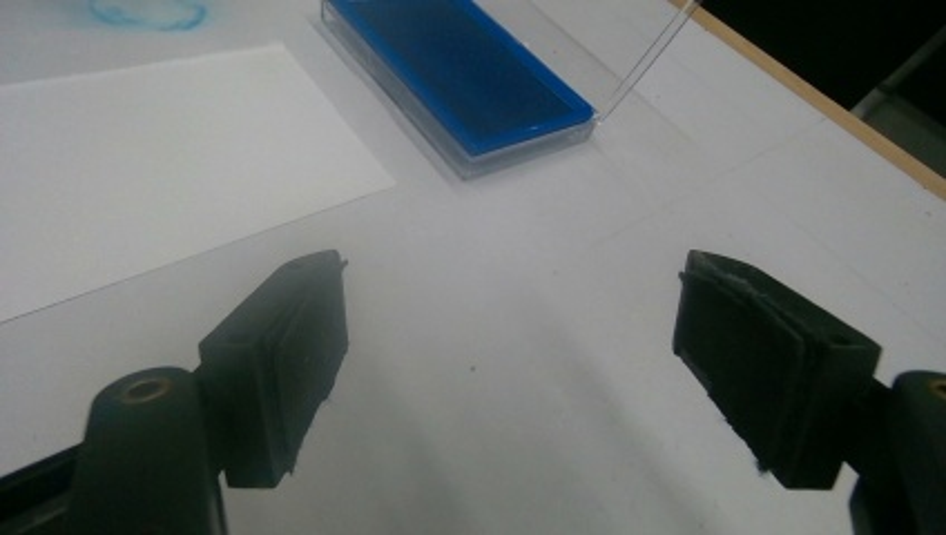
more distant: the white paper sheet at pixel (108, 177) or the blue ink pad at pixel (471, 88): the blue ink pad
